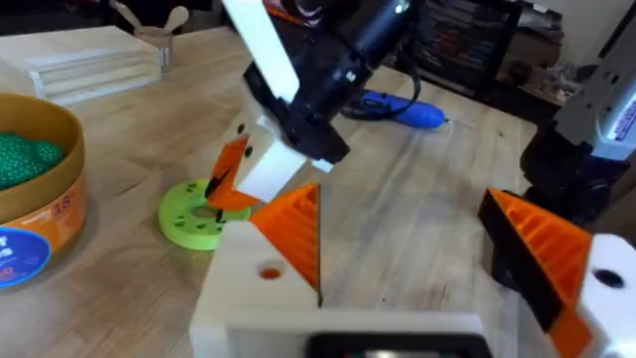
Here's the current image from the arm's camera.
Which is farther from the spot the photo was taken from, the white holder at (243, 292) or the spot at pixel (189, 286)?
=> spot at pixel (189, 286)
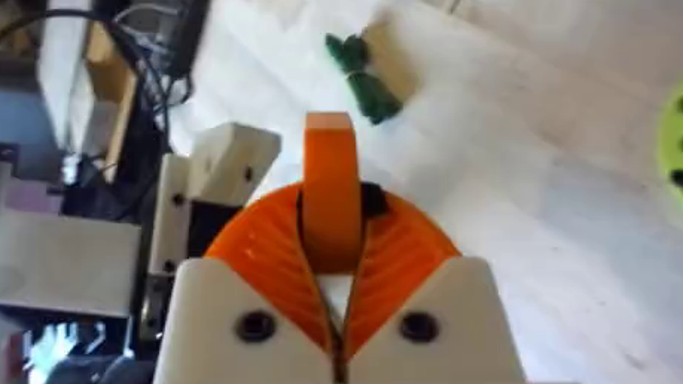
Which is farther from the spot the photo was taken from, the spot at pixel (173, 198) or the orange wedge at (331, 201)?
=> spot at pixel (173, 198)
